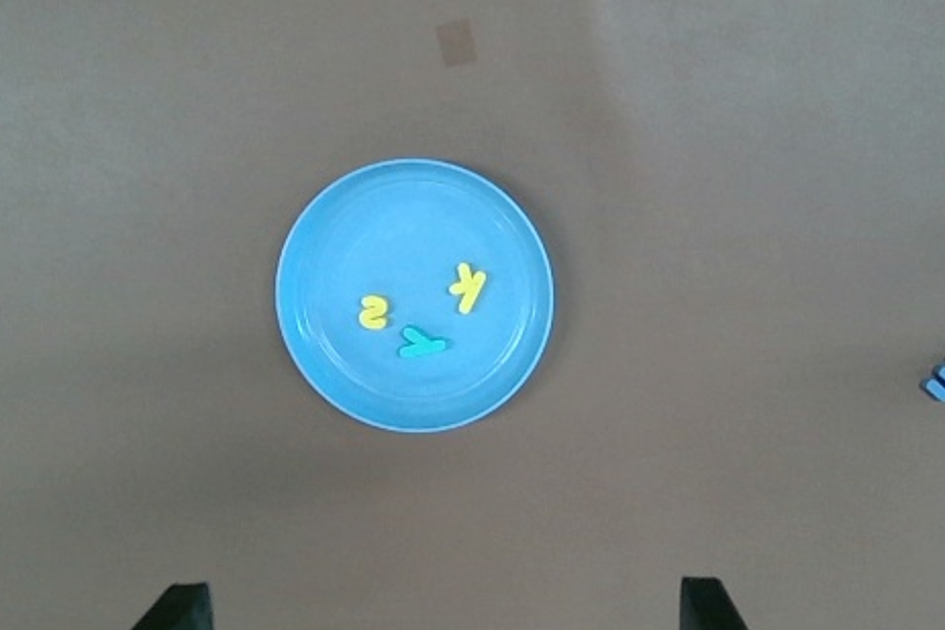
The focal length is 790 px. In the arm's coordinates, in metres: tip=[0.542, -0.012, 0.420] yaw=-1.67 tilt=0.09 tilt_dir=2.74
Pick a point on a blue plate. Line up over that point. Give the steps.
Blue plate: at (415, 276)
Spot straight below the gripper: (500, 284)
Offset right in the picture ≈ -0.062 m
Offset up in the picture ≈ 0.008 m
Picture right, in the arm's axes = (cos(yaw), sin(yaw)) = (cos(-1.67), sin(-1.67)) = (-0.099, -0.995)
Picture up, in the arm's axes = (-sin(yaw), cos(yaw)) = (0.995, -0.099)
Move = offset right · picture right + offset up · picture up = -0.062 · (-0.099, -0.995) + 0.008 · (0.995, -0.099) = (0.014, 0.061) m
Goal = tip + move = (0.542, -0.012) + (0.014, 0.061) = (0.556, 0.049) m
Length of the move = √(0.014² + 0.061²) = 0.063 m
Lined up already (within 0.02 m)? 0.063 ≥ 0.02, so no
